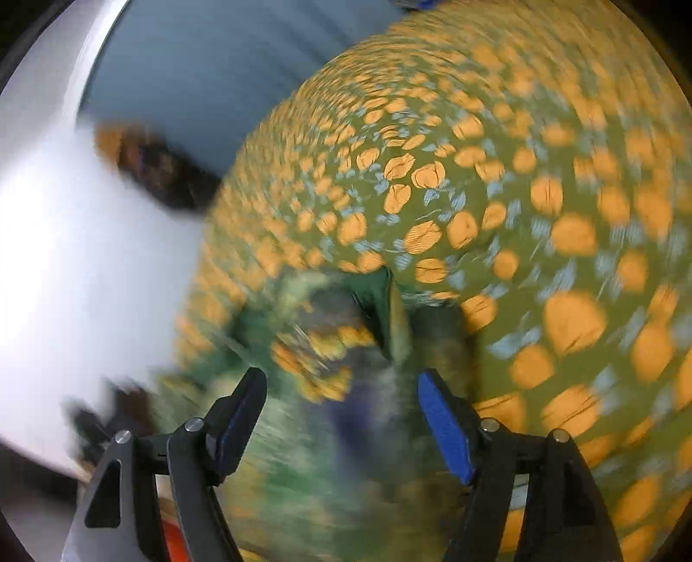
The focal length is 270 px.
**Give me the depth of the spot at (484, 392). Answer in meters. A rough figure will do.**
0.16

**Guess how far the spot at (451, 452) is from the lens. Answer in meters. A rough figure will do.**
0.07

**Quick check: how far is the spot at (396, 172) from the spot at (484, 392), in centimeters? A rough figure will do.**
29

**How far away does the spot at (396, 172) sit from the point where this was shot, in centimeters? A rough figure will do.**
33

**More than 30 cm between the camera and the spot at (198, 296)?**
yes

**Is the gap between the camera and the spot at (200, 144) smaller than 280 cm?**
yes

